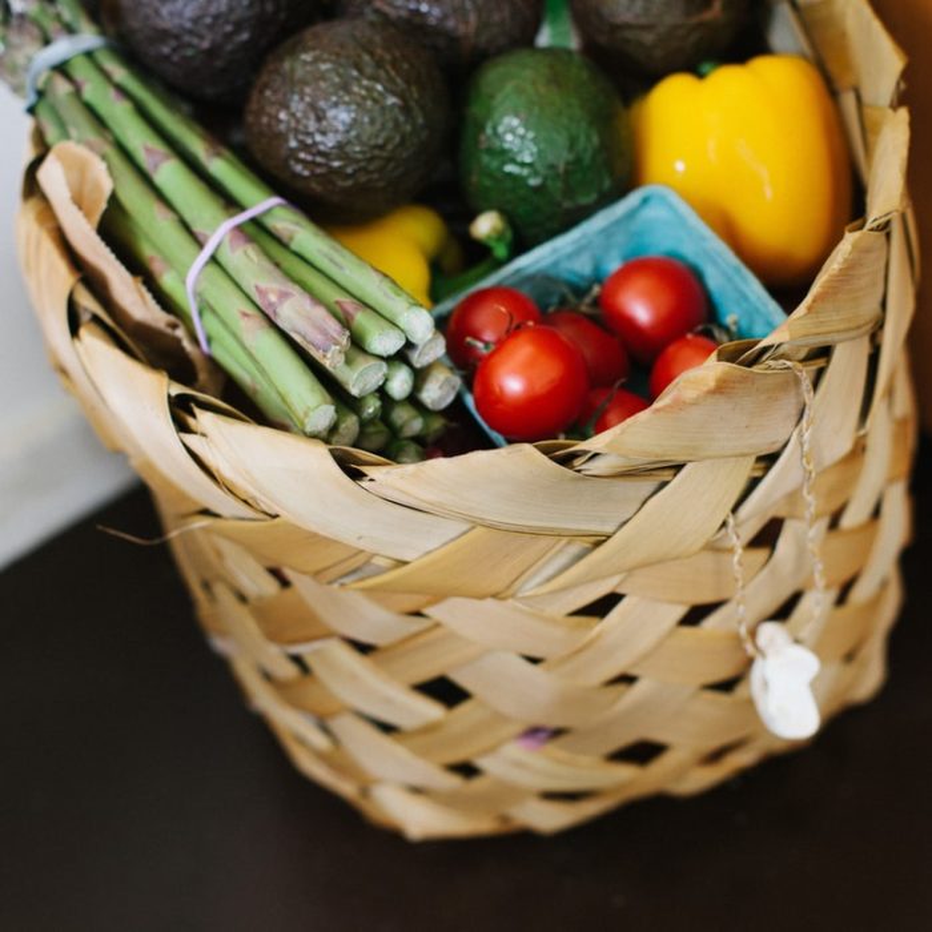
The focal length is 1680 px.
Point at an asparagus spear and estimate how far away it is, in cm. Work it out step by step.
Pixel: (181, 258)
Endpoints: (48, 80), (328, 429)
Size in the image = √((328 − 48)² + (429 − 80)²) = 447 px
Physical size ≈ 15.6 cm
Distance = focal length × physical size / size in the image = 1680 × 15.6 / 447 = 58.6 cm
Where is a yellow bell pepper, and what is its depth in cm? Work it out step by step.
Pixel: (752, 159)
Endpoints: (673, 76), (832, 246)
Size in the image = √((832 − 673)² + (246 − 76)²) = 233 px
Physical size ≈ 9.0 cm
Distance = focal length × physical size / size in the image = 1680 × 9.0 / 233 = 64.9 cm
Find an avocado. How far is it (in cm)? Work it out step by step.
Pixel: (349, 117)
Endpoints: (253, 93), (442, 141)
Size in the image = √((442 − 253)² + (141 − 93)²) = 195 px
Physical size ≈ 7.2 cm
Distance = focal length × physical size / size in the image = 1680 × 7.2 / 195 = 62.0 cm
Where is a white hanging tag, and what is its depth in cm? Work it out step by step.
Pixel: (784, 683)
Endpoints: (771, 622), (796, 739)
Size in the image = √((796 − 771)² + (739 − 622)²) = 120 px
Physical size ≈ 4.1 cm
Distance = focal length × physical size / size in the image = 1680 × 4.1 / 120 = 57.4 cm
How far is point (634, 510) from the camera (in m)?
0.531
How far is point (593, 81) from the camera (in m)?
0.638
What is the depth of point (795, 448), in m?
0.546
